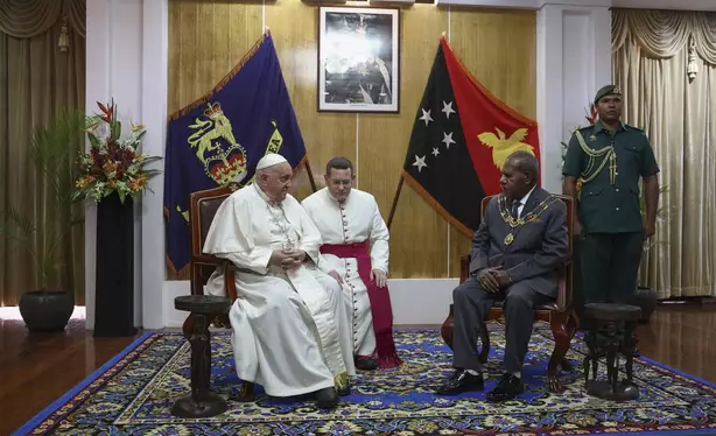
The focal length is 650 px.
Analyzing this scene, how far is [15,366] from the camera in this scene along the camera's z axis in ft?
13.2

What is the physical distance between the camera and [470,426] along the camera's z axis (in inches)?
112

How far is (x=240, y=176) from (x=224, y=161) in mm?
185

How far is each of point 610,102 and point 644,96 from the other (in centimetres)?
289

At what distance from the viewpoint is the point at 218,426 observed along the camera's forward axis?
2.85 metres

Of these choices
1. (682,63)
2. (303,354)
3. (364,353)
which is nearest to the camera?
(303,354)

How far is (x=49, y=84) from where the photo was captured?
6.01 m

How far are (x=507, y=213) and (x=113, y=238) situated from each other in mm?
3059

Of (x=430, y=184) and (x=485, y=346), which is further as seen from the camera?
(x=430, y=184)

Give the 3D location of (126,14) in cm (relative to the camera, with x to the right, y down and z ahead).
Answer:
(-191, -168, 537)

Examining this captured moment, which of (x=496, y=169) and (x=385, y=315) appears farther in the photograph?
(x=496, y=169)

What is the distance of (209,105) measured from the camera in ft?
17.9

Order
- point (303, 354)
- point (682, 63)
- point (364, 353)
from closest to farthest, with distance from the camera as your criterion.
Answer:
1. point (303, 354)
2. point (364, 353)
3. point (682, 63)

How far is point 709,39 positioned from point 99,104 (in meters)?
5.89

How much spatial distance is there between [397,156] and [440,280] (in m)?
1.16

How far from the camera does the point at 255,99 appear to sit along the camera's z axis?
18.1 feet

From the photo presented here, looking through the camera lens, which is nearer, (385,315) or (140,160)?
(385,315)

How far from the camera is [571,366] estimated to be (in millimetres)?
3941

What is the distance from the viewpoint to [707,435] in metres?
2.71

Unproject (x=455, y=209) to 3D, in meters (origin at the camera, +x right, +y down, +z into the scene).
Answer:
(0.86, -0.08, 5.76)

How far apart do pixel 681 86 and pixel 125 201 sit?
17.9 ft

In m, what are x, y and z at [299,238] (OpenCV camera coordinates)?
(-0.34, 0.12, 3.75)

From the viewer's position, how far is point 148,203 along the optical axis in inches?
211
